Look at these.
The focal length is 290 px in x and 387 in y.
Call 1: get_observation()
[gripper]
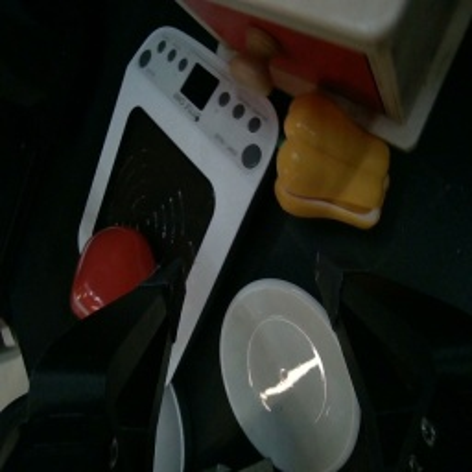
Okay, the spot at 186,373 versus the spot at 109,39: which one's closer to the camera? spot at 186,373
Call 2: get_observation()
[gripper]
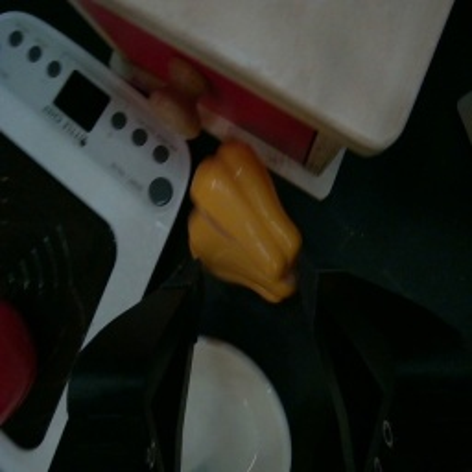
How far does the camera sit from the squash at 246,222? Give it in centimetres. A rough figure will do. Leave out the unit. 13
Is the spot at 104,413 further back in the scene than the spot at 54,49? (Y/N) N.
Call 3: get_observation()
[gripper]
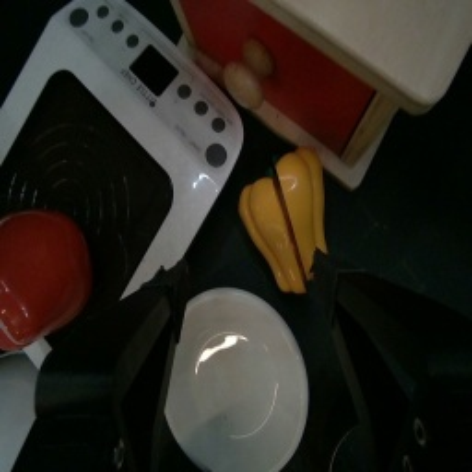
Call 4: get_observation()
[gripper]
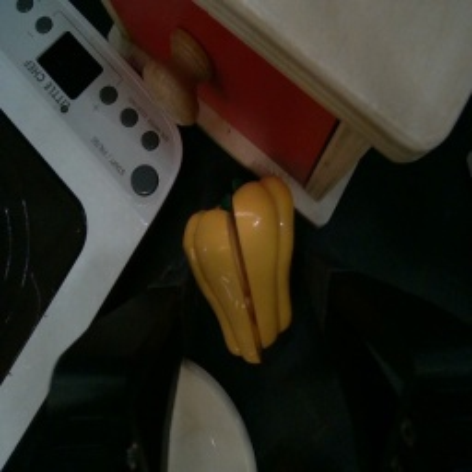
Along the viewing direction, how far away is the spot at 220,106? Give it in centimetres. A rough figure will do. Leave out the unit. 14
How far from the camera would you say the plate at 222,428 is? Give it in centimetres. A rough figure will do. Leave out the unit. 14
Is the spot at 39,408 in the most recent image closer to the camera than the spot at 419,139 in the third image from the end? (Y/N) Y.
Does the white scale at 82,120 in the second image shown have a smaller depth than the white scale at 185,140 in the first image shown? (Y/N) Y.
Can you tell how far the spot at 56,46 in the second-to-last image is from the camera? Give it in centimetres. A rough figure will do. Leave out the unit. 20
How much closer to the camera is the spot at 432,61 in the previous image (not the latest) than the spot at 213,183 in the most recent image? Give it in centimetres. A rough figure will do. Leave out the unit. 7
